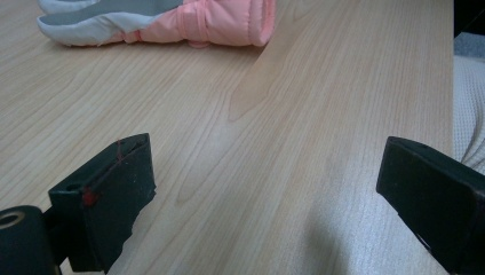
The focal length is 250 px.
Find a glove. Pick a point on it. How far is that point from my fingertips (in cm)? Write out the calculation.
Where the fingertips would meet: pixel (263, 154), depth ≈ 11.4 cm
Glove: pixel (81, 22), depth ≈ 19.3 cm
Forward = object depth - fingertip depth = 19.3 - 11.4 = 7.9 cm
Right of the fingertips ≈ -13.5 cm
Down from the fingertips ≈ -9.8 cm
Total distance = √(forward² + right² + down²) = √(7.9² + (-13.5)² + (-9.8)²) = 18.5 cm
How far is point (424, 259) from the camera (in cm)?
10.9
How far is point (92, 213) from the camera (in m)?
0.061
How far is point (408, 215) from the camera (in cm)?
7.9
